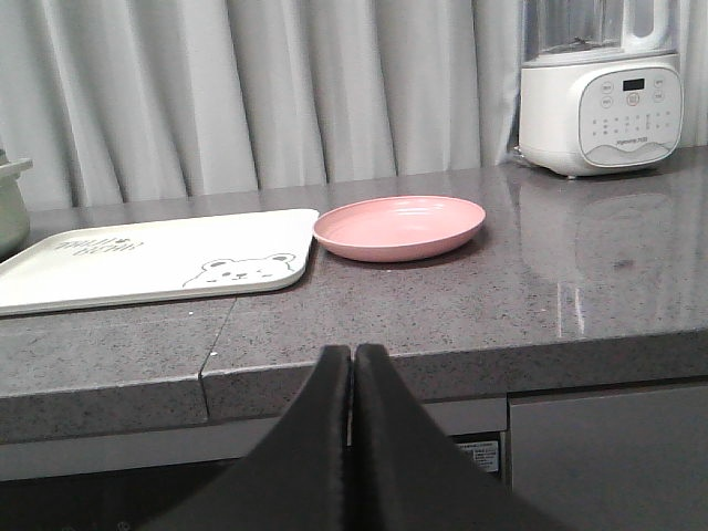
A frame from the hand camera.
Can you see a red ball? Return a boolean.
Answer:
False
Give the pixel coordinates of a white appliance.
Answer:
601,94
